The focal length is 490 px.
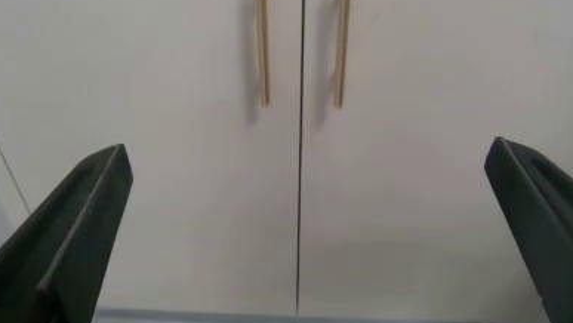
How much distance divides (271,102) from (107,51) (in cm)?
19.2

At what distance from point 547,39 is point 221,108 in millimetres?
362

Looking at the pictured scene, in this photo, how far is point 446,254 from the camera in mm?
715

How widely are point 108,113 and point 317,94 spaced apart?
253 mm

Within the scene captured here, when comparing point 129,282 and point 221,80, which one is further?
point 129,282

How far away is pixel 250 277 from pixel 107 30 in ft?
1.434

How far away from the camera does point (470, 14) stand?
49.1 cm

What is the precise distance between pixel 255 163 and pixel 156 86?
0.514 ft

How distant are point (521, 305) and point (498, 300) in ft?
0.144

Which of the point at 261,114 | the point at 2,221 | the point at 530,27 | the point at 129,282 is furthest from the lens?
the point at 129,282

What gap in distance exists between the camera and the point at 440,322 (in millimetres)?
903

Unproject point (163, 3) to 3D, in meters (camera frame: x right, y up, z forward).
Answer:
(-0.127, 0.162, 0.492)

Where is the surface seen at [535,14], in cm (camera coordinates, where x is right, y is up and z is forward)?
(25.2, 14.9, 48.9)

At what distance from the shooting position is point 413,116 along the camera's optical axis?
56.7 centimetres

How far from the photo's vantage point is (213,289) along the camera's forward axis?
0.784 m

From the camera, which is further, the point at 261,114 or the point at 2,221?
the point at 2,221

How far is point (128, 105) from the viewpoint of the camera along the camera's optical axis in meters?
0.568

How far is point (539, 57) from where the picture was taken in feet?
1.695

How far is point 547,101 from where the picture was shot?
54.9 cm

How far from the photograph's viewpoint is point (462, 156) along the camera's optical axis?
60.1 centimetres

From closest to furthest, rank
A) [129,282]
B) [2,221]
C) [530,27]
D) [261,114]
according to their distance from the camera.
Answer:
[530,27] < [261,114] < [2,221] < [129,282]

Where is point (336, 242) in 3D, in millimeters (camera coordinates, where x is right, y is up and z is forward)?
(74, -121, 707)

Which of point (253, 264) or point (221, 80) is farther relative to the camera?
point (253, 264)
